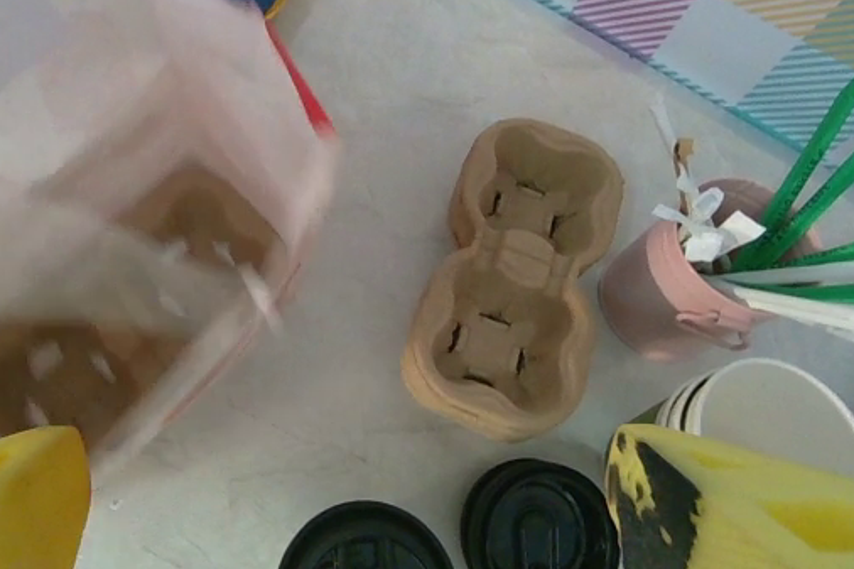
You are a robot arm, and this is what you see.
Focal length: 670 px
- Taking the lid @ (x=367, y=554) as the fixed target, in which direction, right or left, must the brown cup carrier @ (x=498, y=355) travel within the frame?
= left
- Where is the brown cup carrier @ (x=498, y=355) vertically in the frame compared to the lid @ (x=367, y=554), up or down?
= up
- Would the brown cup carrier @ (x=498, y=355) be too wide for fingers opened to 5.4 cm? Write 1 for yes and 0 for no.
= 1
